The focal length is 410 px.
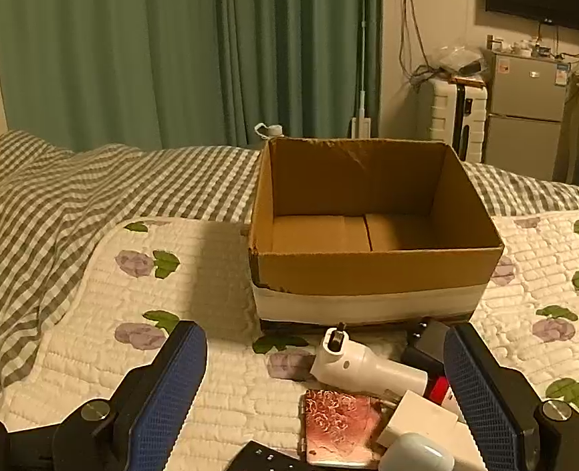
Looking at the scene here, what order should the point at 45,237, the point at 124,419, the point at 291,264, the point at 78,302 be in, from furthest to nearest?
the point at 45,237, the point at 78,302, the point at 291,264, the point at 124,419

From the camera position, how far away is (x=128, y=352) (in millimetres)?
323

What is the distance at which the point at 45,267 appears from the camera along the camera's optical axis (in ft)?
1.268

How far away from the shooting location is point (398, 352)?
36.8cm

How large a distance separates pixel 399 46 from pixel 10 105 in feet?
6.041

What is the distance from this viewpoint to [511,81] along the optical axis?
1.577 metres

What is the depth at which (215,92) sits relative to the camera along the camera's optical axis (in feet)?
7.267

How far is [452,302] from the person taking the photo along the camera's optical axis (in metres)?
0.350

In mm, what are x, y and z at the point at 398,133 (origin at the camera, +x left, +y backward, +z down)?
(-602, -2195, -569)

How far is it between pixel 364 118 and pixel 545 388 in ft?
6.866

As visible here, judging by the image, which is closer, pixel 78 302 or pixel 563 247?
pixel 78 302

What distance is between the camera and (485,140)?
1745 mm

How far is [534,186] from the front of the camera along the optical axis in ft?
1.947

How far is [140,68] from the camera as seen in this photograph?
4.726 ft

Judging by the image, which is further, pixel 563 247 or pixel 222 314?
pixel 563 247

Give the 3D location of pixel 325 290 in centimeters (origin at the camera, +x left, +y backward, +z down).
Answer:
(-2.9, -33.3, 4.4)

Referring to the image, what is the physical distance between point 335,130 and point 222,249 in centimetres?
199.2

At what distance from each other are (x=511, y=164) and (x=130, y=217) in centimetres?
182.1

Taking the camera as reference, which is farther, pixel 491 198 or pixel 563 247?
pixel 491 198

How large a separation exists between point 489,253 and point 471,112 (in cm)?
160.0

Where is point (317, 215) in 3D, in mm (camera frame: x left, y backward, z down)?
(-35, -509, -25)

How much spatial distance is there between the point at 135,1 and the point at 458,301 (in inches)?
60.88

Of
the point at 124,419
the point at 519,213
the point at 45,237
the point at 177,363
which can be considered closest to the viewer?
the point at 124,419
